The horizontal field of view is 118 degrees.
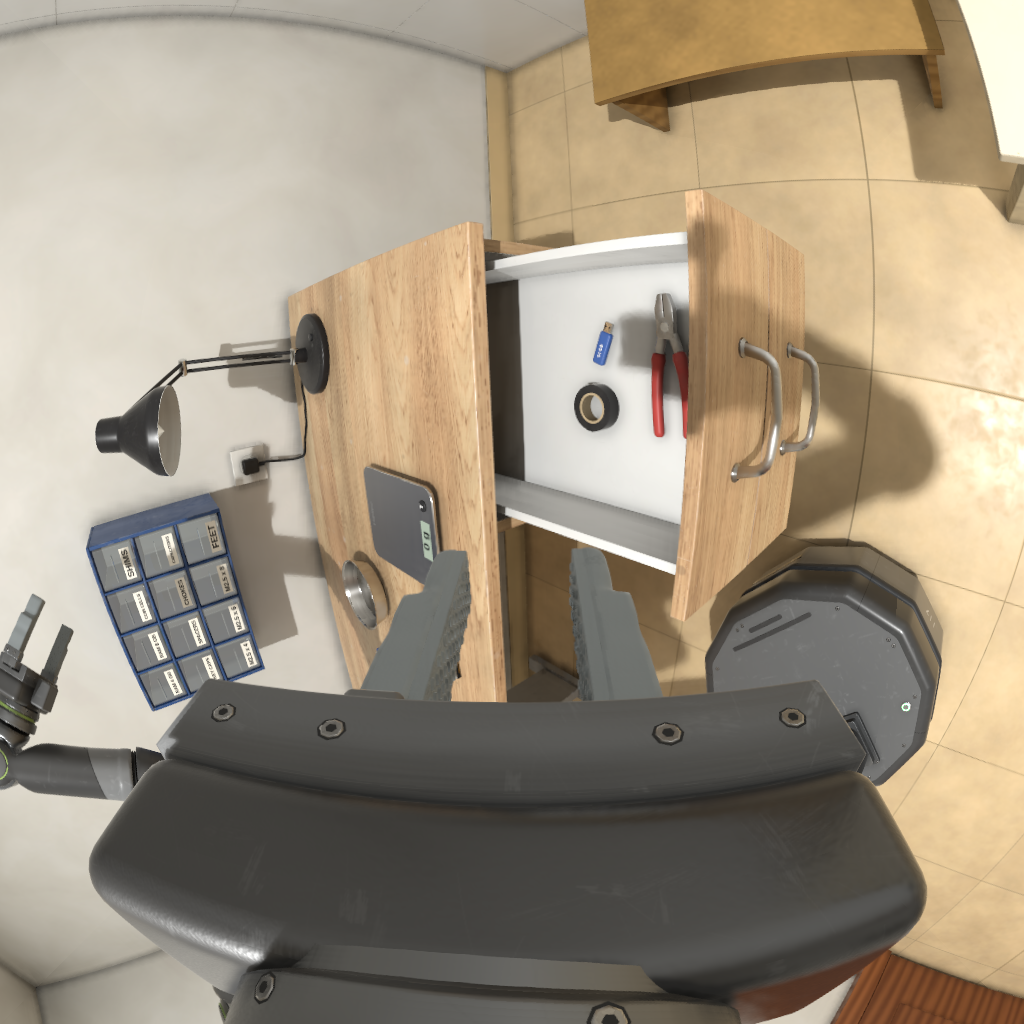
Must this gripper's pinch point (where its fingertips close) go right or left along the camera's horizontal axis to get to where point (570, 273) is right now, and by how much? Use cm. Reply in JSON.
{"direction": "right", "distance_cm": 7.7}

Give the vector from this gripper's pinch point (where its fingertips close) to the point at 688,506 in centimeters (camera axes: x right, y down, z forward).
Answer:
(16.0, -2.6, 27.4)

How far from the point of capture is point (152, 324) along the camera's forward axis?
81.1cm

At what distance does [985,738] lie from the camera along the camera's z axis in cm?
67.9

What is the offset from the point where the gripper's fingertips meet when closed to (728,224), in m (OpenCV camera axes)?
(0.196, -0.284, 0.208)

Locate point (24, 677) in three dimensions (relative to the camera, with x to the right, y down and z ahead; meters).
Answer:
(-0.572, 0.194, 0.355)

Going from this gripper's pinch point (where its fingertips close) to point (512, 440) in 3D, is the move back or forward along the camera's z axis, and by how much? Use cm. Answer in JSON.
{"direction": "forward", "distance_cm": 63.3}

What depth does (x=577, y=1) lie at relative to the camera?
769 mm

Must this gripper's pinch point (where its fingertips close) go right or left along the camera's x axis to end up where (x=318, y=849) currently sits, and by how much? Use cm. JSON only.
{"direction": "left", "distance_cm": 2.6}

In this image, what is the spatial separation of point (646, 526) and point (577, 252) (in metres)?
0.335

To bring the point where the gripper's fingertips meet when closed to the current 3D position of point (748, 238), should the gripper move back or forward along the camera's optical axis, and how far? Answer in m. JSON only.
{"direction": "forward", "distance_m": 0.241}

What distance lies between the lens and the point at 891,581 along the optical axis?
747 millimetres

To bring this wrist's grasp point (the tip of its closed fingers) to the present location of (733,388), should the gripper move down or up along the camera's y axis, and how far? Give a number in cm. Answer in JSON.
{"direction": "up", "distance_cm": 13.9}

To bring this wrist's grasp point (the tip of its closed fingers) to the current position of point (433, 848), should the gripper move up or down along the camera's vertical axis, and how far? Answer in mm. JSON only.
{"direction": "down", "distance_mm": 18}

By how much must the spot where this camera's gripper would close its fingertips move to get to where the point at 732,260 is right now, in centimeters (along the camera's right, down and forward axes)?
(20.1, -25.4, 22.4)

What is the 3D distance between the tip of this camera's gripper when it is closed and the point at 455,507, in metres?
0.518

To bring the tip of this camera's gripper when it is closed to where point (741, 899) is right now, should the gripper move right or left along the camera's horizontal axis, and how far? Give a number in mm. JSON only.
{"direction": "right", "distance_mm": 22}

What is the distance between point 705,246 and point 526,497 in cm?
44.6

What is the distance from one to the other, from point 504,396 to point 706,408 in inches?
17.08

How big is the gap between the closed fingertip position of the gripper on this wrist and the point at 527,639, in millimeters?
1793
